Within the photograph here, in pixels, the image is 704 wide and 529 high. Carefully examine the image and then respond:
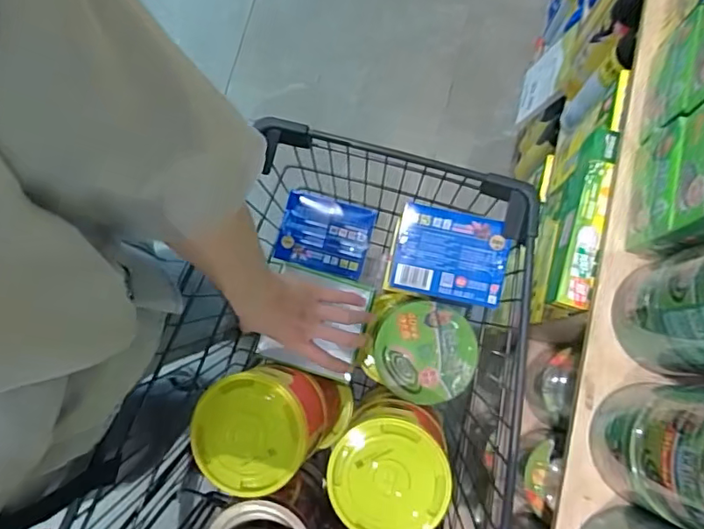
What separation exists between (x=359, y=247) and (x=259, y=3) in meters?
1.267

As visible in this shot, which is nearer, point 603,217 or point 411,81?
point 603,217

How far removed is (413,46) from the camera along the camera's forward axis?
1.624 metres

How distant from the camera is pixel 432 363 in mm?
719

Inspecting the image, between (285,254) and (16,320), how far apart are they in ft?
1.792

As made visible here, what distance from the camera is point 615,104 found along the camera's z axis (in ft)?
2.527

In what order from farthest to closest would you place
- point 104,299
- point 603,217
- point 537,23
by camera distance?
point 537,23 > point 603,217 > point 104,299

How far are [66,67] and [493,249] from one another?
51.1 cm

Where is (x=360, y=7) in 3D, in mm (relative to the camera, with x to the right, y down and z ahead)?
(26, -803, 1684)

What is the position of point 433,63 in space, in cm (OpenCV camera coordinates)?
(24.4, -59.8, 160.3)

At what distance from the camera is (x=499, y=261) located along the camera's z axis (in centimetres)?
64.4

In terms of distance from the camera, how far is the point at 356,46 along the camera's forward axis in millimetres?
1652

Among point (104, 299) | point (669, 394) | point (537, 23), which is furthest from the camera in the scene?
point (537, 23)

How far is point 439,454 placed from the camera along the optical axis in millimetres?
608

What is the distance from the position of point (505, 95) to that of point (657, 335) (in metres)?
1.097

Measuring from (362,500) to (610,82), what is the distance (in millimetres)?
693

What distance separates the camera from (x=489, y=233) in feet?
2.114

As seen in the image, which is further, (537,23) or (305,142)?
(537,23)

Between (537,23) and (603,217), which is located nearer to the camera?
(603,217)

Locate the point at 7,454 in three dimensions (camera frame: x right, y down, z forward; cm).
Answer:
(-21.2, 11.6, 33.1)

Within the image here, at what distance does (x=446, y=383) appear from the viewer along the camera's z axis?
2.345ft

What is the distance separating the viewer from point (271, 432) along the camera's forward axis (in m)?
0.630

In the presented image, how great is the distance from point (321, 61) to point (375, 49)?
167 mm
